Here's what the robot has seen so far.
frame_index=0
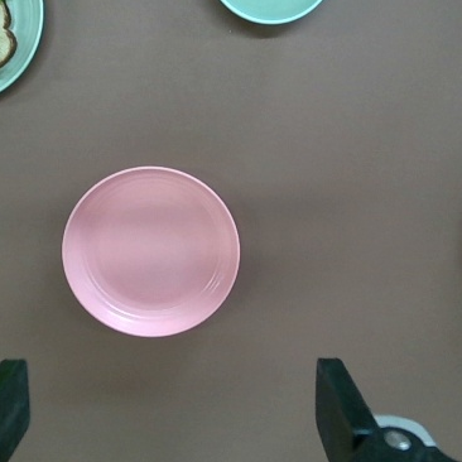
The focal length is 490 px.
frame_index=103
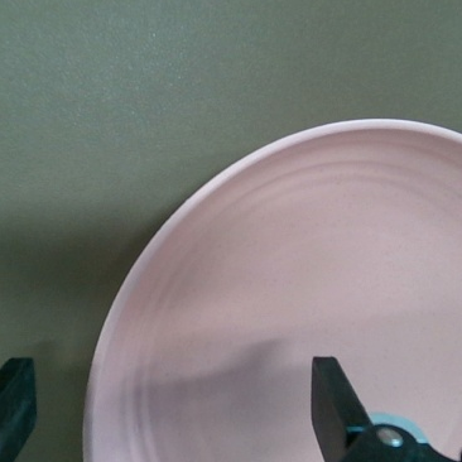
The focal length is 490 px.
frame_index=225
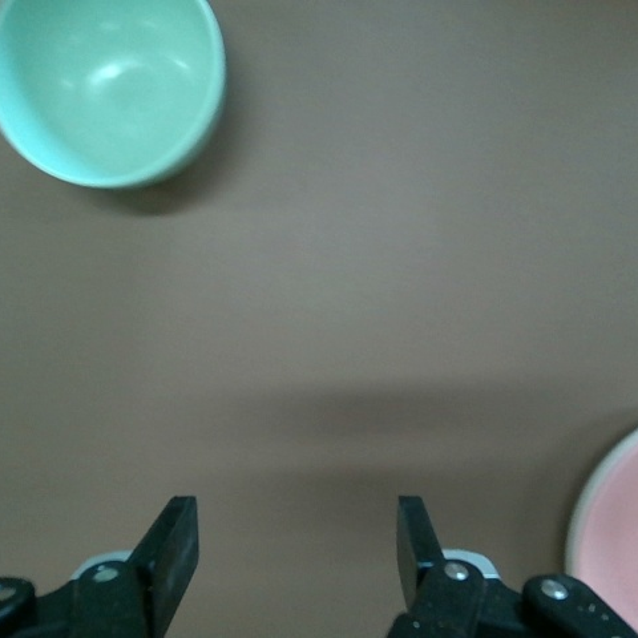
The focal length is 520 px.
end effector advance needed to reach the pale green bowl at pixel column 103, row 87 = 18.1 centimeters.
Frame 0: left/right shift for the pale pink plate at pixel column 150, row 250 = 5.3 centimeters to the left.
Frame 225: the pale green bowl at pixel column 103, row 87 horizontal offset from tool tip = 13.4 centimeters to the left.
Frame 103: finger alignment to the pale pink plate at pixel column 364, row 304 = 7.3 centimeters to the right / 1.3 centimeters up.
